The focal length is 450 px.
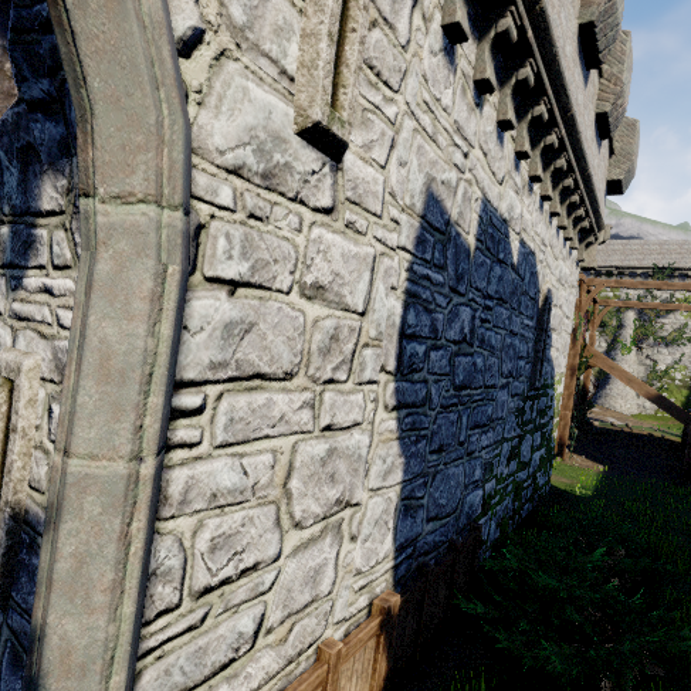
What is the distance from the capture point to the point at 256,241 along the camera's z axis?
9.62 feet

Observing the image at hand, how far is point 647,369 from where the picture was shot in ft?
133

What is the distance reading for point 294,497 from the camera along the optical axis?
3.55m

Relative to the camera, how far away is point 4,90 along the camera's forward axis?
2.33m

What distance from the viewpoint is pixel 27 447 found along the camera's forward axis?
2.82 meters

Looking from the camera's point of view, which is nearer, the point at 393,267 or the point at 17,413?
the point at 17,413

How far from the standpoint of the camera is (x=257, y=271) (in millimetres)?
2970

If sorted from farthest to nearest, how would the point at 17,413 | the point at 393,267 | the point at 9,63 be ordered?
the point at 393,267 > the point at 17,413 > the point at 9,63

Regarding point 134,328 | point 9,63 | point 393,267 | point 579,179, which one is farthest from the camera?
point 579,179

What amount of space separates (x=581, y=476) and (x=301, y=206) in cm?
1707

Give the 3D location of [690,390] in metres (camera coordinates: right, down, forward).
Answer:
(30.71, 4.04, 38.50)

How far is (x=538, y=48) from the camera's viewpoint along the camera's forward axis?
623cm

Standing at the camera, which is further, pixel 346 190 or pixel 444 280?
pixel 444 280

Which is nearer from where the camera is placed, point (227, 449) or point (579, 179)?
point (227, 449)

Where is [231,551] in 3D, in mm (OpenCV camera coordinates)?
(-749, 1371, 3079)

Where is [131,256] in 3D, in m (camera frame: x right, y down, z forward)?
(-0.96, -0.40, 2.12)

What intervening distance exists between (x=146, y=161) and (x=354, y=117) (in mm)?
1837

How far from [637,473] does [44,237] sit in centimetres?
2124

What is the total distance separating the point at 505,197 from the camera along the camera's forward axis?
23.1 ft

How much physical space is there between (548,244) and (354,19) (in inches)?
314

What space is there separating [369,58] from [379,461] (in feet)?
12.0

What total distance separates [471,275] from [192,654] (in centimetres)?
517

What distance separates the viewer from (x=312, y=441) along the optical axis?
12.0 ft
